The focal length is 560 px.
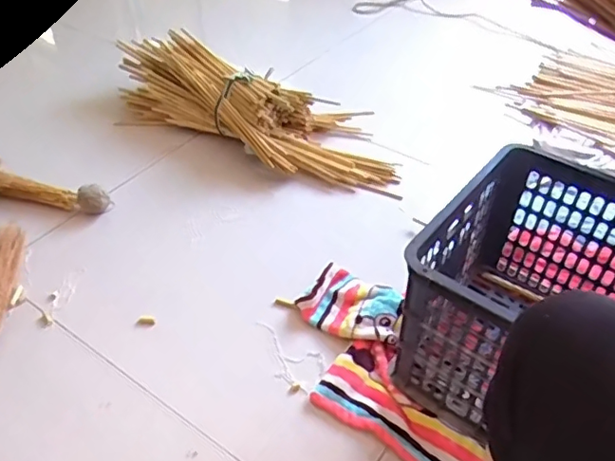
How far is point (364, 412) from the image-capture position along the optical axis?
849 millimetres

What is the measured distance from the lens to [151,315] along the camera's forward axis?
3.232ft

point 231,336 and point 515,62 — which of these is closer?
point 231,336

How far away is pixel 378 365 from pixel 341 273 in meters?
0.192

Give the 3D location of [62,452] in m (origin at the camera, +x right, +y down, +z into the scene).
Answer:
(-0.345, 0.313, 0.791)

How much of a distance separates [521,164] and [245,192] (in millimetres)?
584

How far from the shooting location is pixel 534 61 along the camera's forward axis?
1.472m

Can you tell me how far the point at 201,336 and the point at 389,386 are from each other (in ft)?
1.077

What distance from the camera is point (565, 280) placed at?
3.095 feet

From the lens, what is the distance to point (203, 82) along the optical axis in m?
1.291

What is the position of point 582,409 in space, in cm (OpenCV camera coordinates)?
(19.5, 12.7, 39.9)

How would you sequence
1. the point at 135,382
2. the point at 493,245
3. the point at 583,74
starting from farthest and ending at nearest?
the point at 583,74 > the point at 493,245 > the point at 135,382

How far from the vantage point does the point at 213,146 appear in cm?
132.9

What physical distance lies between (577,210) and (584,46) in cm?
76.8

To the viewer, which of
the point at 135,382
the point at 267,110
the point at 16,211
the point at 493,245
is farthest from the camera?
the point at 267,110

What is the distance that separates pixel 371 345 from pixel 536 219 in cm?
33.6

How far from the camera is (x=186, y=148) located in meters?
1.351

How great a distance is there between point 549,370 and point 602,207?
0.501 metres

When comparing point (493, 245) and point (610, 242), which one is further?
point (493, 245)

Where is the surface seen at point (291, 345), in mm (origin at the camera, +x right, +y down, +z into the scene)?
(-26, 193, 940)

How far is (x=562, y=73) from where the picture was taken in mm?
1425

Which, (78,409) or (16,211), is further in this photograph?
(16,211)

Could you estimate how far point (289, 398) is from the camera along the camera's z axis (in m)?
0.872
